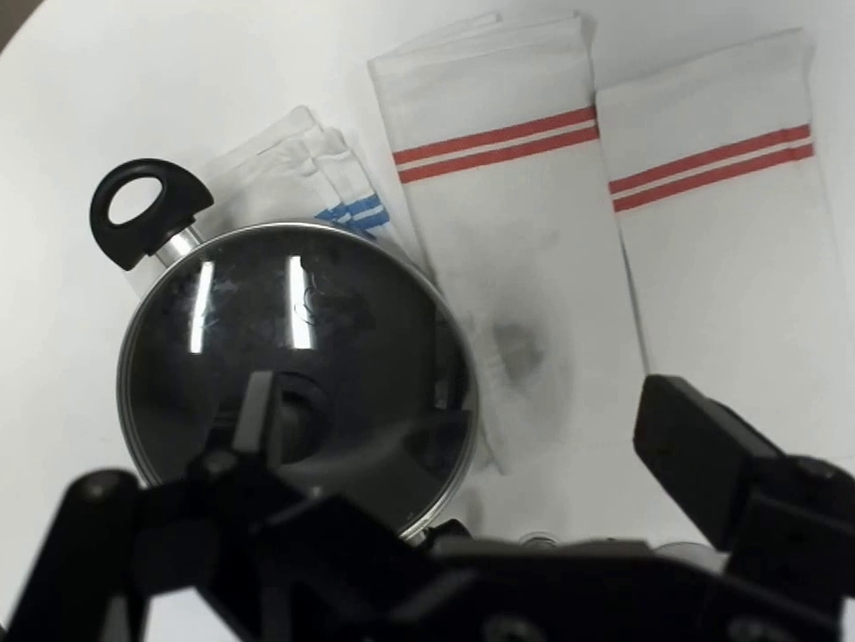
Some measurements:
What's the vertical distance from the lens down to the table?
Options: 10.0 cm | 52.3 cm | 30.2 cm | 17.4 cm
52.3 cm
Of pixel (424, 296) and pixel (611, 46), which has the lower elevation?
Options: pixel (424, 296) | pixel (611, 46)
pixel (611, 46)
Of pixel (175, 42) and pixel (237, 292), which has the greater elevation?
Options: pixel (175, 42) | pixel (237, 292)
pixel (237, 292)
